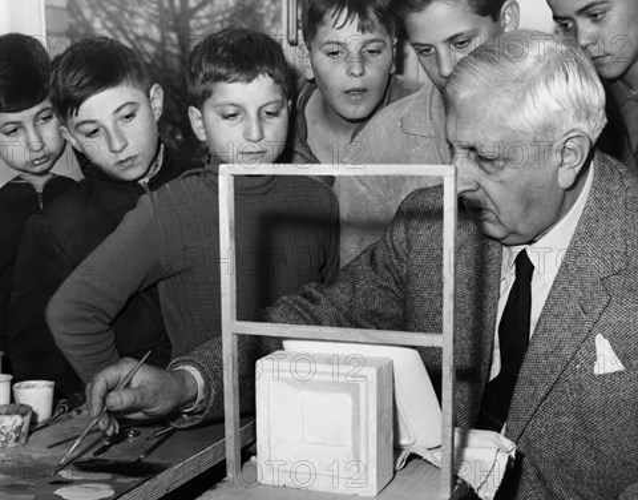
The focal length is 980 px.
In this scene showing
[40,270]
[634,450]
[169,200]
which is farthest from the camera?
[40,270]

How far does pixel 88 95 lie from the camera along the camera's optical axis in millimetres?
3144

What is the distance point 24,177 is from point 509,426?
2094 millimetres

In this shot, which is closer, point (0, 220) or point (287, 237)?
point (287, 237)

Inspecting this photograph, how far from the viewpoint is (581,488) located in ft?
7.04

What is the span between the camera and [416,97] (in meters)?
3.03

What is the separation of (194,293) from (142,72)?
0.94 metres

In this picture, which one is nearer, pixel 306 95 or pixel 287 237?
pixel 287 237

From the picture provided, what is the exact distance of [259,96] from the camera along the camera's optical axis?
2.79 metres

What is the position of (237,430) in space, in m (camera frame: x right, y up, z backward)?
(-0.15, -0.33, -1.83)

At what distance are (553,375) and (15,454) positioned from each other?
1146mm

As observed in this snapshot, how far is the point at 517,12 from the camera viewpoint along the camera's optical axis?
303 cm

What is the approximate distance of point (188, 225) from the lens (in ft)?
8.82

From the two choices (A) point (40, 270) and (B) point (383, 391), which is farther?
(A) point (40, 270)

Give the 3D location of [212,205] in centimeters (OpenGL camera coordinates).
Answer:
(-30, 12, -274)

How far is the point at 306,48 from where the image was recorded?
130 inches

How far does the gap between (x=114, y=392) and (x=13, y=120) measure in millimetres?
1728

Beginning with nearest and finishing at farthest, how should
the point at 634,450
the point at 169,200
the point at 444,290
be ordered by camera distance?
the point at 444,290 < the point at 634,450 < the point at 169,200

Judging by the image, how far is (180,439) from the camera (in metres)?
2.12

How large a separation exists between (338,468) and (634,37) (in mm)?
1817

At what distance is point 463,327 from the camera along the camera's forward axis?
88.0 inches

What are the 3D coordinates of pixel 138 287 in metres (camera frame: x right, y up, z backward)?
(-0.49, -0.10, -2.68)

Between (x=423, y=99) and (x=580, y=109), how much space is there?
0.95 m
